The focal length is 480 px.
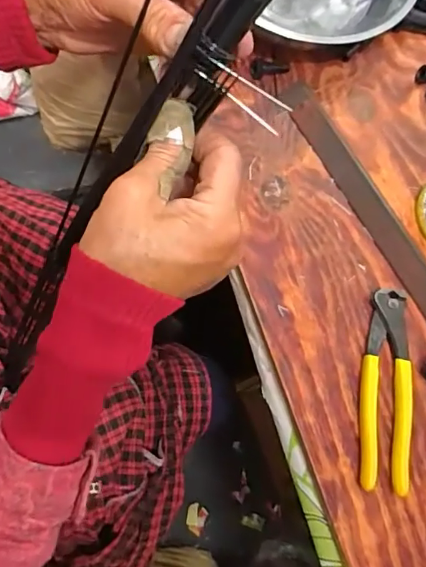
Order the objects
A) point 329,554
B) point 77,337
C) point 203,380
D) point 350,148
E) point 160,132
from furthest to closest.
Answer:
point 203,380 > point 350,148 > point 329,554 > point 160,132 > point 77,337

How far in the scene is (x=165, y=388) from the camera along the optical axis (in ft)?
1.929

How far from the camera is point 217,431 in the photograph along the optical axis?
3.728ft

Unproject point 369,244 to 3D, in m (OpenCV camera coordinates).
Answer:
(0.144, -0.038, 0.464)

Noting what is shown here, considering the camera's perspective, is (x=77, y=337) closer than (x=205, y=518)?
Yes

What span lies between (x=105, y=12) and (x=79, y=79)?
84.1cm

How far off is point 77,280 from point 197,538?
1.023m

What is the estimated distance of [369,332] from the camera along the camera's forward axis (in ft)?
1.445

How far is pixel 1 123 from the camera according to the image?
1189mm

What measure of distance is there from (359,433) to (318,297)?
0.119 metres

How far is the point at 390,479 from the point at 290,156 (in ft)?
0.979

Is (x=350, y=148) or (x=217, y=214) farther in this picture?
(x=350, y=148)

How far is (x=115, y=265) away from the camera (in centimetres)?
22.7

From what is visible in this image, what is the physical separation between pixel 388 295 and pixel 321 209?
0.098 m

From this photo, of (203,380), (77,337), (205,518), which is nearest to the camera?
(77,337)

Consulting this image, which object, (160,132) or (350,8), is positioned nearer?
(160,132)

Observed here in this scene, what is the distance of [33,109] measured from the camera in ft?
3.883

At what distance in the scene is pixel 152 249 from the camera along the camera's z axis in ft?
0.747

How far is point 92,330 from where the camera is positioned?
0.743 feet

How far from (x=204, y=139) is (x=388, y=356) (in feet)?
0.908

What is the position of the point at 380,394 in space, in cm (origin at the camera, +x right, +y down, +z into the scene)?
(14.3, 9.5, 43.5)

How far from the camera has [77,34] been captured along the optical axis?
11.01 inches

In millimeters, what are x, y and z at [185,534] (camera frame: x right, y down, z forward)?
(-65, 550, 1073)
